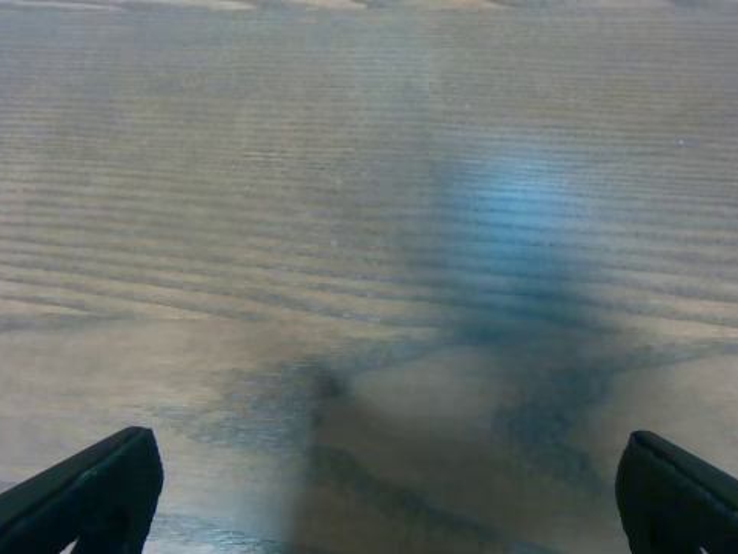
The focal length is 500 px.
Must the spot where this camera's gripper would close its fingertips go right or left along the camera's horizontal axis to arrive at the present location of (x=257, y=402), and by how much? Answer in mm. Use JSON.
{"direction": "left", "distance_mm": 42}

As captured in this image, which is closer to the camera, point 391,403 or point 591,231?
point 391,403

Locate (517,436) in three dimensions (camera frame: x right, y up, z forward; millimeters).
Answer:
(50, -54, 167)

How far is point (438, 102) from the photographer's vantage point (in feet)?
0.765

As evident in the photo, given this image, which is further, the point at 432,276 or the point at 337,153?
the point at 337,153

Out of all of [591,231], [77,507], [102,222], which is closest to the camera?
[77,507]

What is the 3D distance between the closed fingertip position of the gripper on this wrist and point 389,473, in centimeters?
7.7

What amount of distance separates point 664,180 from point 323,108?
0.507 ft

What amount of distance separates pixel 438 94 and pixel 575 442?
16.3 cm

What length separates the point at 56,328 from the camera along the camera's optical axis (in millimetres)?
200

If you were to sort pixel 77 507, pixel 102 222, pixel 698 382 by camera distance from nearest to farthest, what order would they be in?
pixel 77 507 → pixel 698 382 → pixel 102 222

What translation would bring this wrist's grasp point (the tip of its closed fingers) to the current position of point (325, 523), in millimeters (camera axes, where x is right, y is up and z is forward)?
(-16, -46, 65)

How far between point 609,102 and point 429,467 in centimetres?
18.0

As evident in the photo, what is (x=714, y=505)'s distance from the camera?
66mm

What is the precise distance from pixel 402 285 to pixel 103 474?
5.14 inches

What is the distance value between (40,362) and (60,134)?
0.117 metres

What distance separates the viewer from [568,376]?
173 millimetres

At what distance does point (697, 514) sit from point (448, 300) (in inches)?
4.89

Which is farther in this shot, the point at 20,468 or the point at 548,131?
the point at 548,131

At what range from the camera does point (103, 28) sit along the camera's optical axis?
27.7 centimetres

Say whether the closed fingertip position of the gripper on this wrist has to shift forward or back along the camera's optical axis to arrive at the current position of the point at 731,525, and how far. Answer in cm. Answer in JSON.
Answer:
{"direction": "back", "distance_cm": 3.2}

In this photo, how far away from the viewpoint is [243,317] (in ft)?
0.637

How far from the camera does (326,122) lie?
0.234m

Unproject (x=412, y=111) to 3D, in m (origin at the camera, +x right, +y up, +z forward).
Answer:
(0.021, 0.077, 0.232)

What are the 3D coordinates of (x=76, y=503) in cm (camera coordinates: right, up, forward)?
(-4.3, -3.3, 7.3)

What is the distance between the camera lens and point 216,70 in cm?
25.5

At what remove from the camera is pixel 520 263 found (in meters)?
0.194
